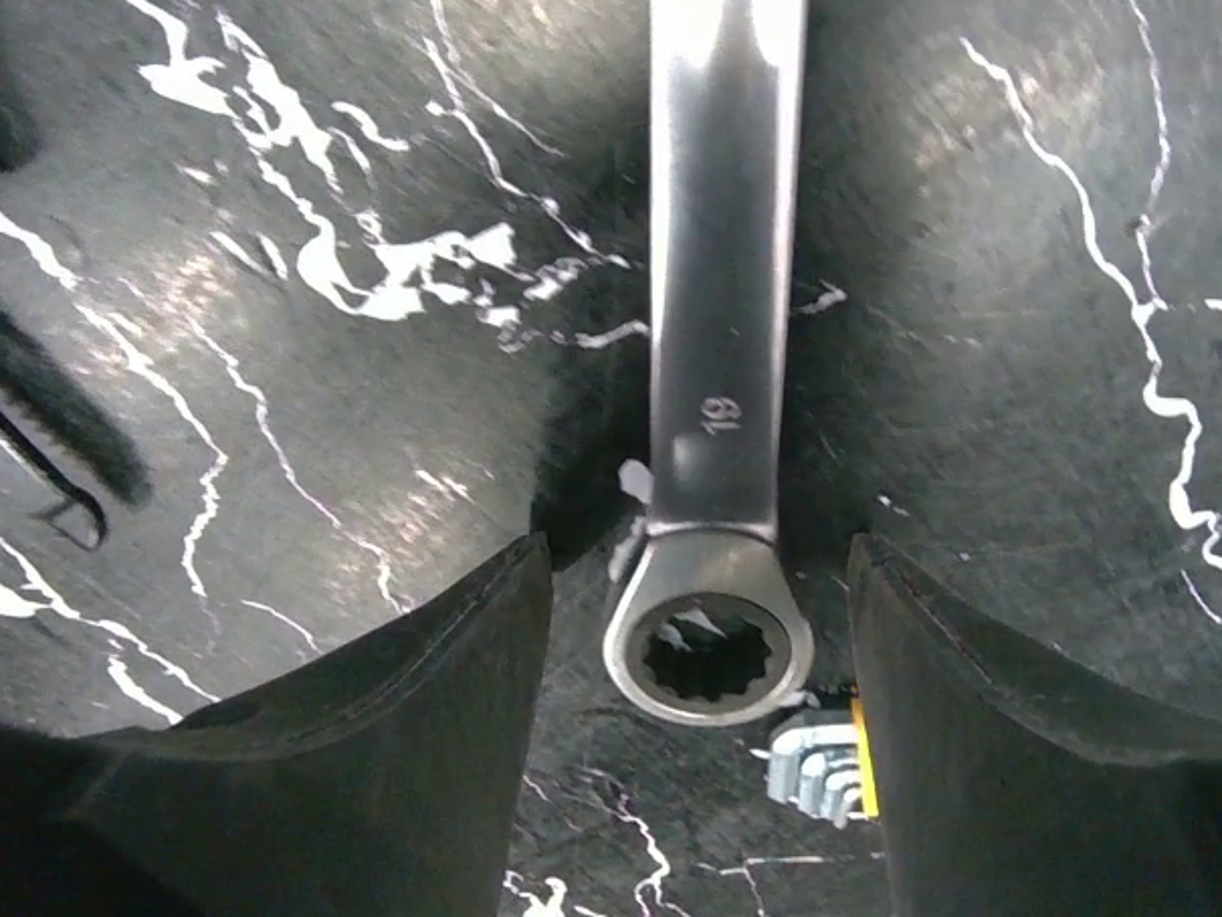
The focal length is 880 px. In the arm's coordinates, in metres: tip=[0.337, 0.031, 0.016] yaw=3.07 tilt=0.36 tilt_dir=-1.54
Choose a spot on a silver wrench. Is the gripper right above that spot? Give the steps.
Silver wrench: pixel (709, 635)
Going straight down, the gripper lands at: (697, 553)
Gap right in the image ≈ 0.002 m
Gap up in the image ≈ -0.021 m
Image right, in the arm's axes = (cos(yaw), sin(yaw)) = (cos(3.07), sin(3.07)) = (-0.997, 0.072)
Image up, in the arm's axes = (-sin(yaw), cos(yaw)) = (-0.072, -0.997)
Move = gap right * image right + gap up * image up = 0.002 * (-0.997, 0.072) + (-0.021) * (-0.072, -0.997) = (0.000, 0.021) m
Goal = tip + move = (0.337, 0.031) + (0.000, 0.021) = (0.337, 0.052) m
Distance to move = sqrt(0.000^2 + 0.021^2) = 0.021 m
Lined up (within 0.02 m)? 0.021 >= 0.02, so no
